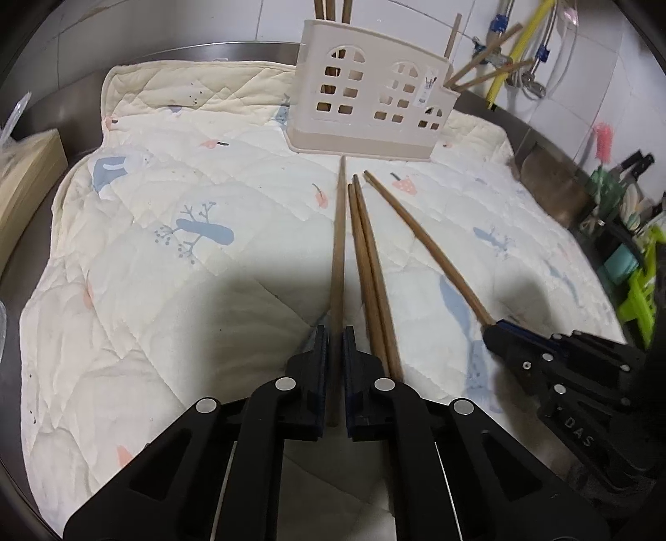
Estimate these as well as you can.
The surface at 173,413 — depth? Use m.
0.085

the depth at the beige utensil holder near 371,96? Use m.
0.210

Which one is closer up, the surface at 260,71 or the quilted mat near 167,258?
quilted mat near 167,258

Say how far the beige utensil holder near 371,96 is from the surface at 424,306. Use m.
0.203

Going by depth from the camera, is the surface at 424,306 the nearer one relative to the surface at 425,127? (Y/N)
Y

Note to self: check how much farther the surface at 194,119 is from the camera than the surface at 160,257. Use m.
0.106

